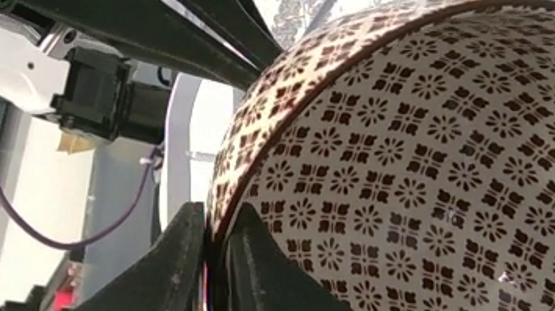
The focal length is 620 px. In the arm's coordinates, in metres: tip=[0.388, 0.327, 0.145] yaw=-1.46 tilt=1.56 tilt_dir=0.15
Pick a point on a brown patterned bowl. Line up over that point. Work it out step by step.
Brown patterned bowl: pixel (436, 153)
Going straight down, the gripper lands at: (540, 291)
Error right in the image: about 0.007 m (measured in the arm's xy plane; from this camera angle, the point appears left of the landing spot)
Error up in the image: about 0.035 m
Image right, in the arm's axes = (cos(yaw), sin(yaw)) = (cos(-1.46), sin(-1.46)) = (0.111, -0.994)
Image up, in the arm's axes = (-sin(yaw), cos(yaw)) = (0.994, 0.111)
Move = error right * image right + error up * image up = 0.007 * (0.111, -0.994) + 0.035 * (0.994, 0.111) = (0.036, -0.003) m
New position = tip + move = (0.388, 0.327) + (0.036, -0.003) = (0.424, 0.324) m
Distance to move = sqrt(0.036^2 + (-0.003)^2) = 0.036 m
Lined up before the move (within 0.02 m)? 0.036 >= 0.02, so no
